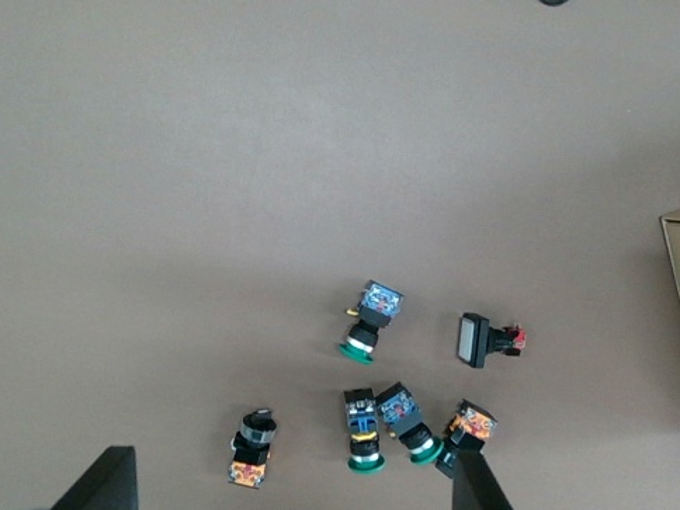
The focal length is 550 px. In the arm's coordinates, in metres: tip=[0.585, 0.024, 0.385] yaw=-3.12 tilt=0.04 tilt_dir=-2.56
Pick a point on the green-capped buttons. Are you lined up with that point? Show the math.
Green-capped buttons: at (363, 419)
Where the gripper would land: (308, 288)
Error right in the image ≈ 0.051 m
Error up in the image ≈ -0.127 m
Image right, in the arm's axes = (cos(yaw), sin(yaw)) = (cos(-3.12), sin(-3.12)) = (-1.000, -0.022)
Image up, in the arm's axes = (-sin(yaw), cos(yaw)) = (0.022, -1.000)
Move = error right × image right + error up × image up = 0.051 × (-1.000, -0.022) + (-0.127) × (0.022, -1.000) = (-0.054, 0.126) m
Goal = tip + move = (0.585, 0.024) + (-0.054, 0.126) = (0.531, 0.150) m
Distance to move = √((-0.054)² + 0.126²) = 0.137 m
Lined up (within 0.02 m)? 0.137 ≥ 0.02, so no
